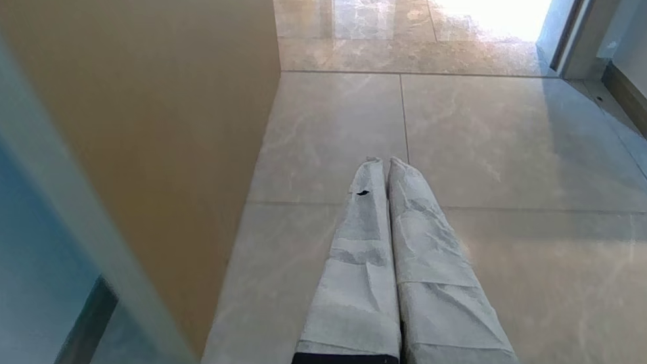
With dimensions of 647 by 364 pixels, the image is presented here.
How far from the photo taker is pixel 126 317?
2.687ft

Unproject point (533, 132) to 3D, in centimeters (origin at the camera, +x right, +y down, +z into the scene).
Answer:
(59.6, -14.1, 119.5)

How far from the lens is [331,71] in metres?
1.46

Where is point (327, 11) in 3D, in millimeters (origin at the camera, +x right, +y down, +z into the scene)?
(18, -715, 1825)

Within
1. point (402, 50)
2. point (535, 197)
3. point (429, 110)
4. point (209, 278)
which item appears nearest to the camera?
point (209, 278)

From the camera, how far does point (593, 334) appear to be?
0.76 meters

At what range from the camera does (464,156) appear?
1.13 meters

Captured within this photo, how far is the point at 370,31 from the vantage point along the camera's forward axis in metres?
1.67

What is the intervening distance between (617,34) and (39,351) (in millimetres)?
1643

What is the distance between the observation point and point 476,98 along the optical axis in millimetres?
1324

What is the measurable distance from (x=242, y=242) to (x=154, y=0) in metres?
0.53

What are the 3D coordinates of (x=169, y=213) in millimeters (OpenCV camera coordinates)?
(-217, 46, 616)

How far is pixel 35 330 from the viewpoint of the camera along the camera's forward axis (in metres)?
0.66

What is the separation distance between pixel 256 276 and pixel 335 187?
11.93 inches

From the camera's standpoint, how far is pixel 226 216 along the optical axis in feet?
2.89

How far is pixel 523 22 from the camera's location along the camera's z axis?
1.72 meters

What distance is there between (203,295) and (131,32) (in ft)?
1.47

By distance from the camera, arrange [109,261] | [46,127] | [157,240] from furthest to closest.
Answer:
[157,240], [109,261], [46,127]

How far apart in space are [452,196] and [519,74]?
660 millimetres

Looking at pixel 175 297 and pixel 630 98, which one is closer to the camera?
pixel 175 297

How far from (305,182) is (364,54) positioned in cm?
69.1

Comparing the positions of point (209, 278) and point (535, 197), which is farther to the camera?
point (535, 197)

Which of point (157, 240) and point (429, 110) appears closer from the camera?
point (157, 240)
